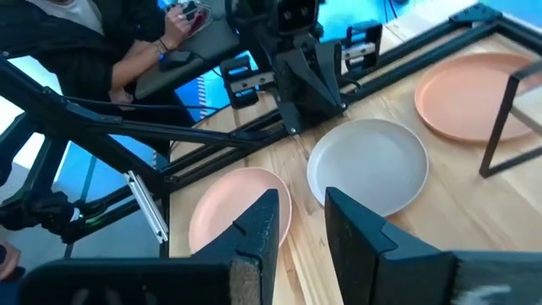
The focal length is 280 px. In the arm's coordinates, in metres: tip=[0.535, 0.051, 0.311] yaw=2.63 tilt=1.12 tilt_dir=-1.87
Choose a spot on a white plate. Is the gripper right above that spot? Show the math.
White plate: pixel (367, 160)
Going straight down, the gripper lands: below the picture
Offset right in the picture: about 0.026 m
Offset up in the picture: about 0.238 m
Picture right, in the arm's axes = (cos(yaw), sin(yaw)) = (cos(2.63), sin(2.63)) = (-0.872, 0.490)
Picture up, in the arm's axes = (-sin(yaw), cos(yaw)) = (-0.490, -0.872)
Move = offset right * picture right + offset up * picture up = 0.026 * (-0.872, 0.490) + 0.238 * (-0.490, -0.872) = (-0.139, -0.195) m
Target = tip + move = (0.535, 0.051) + (-0.139, -0.195) = (0.396, -0.144) m
Distance to move = sqrt((-0.139)^2 + (-0.195)^2) = 0.239 m
Lined up (within 0.02 m)? 0.239 >= 0.02, so no
